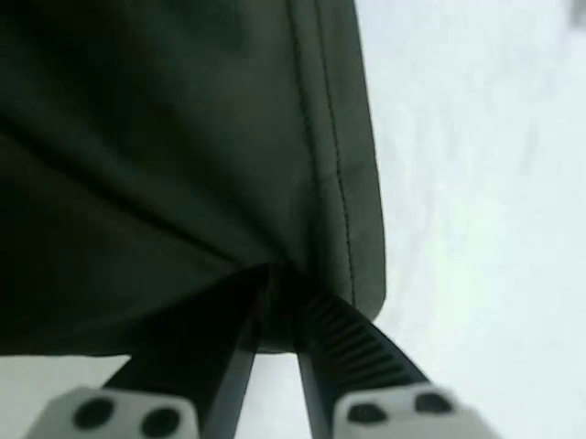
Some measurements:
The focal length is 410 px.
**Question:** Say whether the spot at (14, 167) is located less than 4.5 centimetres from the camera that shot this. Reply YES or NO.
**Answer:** NO

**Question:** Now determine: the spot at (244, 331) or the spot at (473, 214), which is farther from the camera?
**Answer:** the spot at (473, 214)

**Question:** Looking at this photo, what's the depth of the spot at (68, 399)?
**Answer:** about 7.4 centimetres

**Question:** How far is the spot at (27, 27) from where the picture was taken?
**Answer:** about 10.2 centimetres

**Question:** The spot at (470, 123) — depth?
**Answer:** about 12.0 centimetres

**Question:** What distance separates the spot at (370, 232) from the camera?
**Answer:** about 12.4 centimetres

